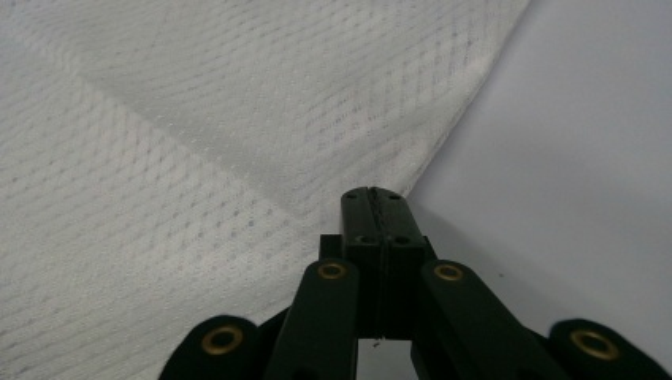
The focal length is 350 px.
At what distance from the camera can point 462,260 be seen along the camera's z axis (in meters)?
0.11

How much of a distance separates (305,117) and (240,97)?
0.04 meters

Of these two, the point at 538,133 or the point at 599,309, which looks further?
the point at 538,133

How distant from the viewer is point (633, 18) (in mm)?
145

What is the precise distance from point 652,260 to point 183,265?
0.15 meters

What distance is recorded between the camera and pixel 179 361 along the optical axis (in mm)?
53

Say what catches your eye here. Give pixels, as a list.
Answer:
- mesh [197,159]

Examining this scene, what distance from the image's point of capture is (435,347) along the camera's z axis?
6.4cm

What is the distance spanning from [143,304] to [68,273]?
0.117 ft

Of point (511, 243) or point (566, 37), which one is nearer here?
point (511, 243)

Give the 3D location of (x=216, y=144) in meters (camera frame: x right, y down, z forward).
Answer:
(-0.052, -0.020, 0.149)

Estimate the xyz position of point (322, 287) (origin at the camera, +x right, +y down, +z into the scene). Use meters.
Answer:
(-0.002, 0.018, 0.065)

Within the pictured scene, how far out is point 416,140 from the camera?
0.419ft

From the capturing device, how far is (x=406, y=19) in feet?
0.53

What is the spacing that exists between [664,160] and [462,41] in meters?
0.09

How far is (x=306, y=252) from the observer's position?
10.9 centimetres

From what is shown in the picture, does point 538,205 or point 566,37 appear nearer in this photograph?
point 538,205

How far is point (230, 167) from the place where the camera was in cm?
13.7
